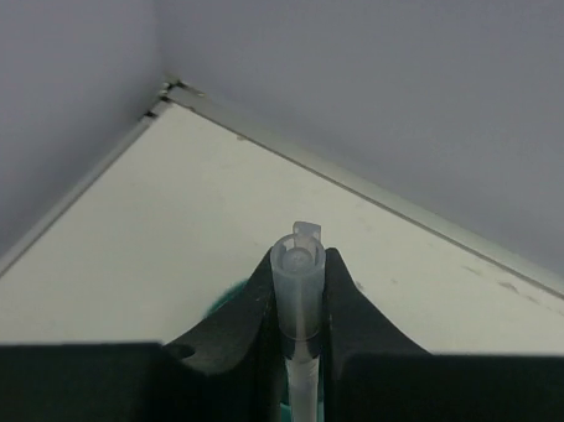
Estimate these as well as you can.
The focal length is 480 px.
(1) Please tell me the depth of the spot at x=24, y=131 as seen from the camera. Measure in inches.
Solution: ~18 inches
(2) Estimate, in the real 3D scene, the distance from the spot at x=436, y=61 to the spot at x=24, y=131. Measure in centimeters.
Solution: ~37 centimeters
